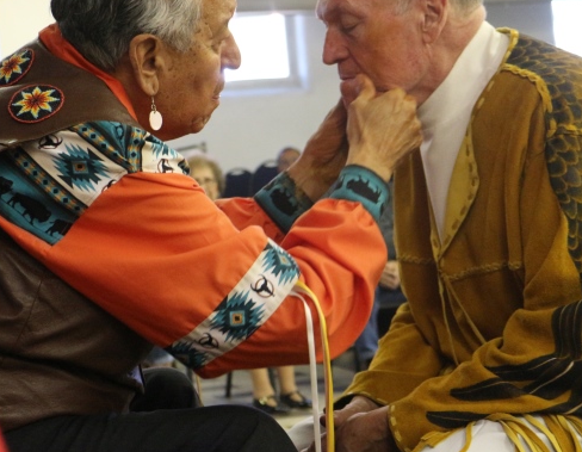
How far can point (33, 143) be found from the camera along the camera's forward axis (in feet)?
4.72

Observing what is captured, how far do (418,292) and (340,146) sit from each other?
0.31 metres

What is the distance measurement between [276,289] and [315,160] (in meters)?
0.60

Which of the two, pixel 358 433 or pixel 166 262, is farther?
pixel 358 433

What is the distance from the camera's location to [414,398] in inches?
68.0

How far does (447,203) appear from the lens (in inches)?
73.3

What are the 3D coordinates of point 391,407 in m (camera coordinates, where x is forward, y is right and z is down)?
(1.75, 0.17, 0.30)

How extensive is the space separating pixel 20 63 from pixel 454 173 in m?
0.75

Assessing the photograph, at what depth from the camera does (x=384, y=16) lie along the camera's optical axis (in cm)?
188

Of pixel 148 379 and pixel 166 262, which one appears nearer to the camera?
pixel 166 262

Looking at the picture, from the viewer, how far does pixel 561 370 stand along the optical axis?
1627 millimetres

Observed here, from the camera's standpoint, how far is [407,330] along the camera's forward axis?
2058mm

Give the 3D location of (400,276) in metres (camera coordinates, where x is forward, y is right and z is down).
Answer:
(2.09, 0.22, 0.10)

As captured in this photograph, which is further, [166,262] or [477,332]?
[477,332]

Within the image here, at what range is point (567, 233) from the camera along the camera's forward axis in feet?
5.33

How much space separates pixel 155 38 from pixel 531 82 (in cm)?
62

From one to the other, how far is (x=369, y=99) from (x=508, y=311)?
0.44 meters

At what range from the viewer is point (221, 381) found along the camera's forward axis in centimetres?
753

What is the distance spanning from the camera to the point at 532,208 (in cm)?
168

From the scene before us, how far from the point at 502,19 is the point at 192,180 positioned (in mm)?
11312

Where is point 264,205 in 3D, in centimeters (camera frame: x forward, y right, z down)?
(203, -5, -4)
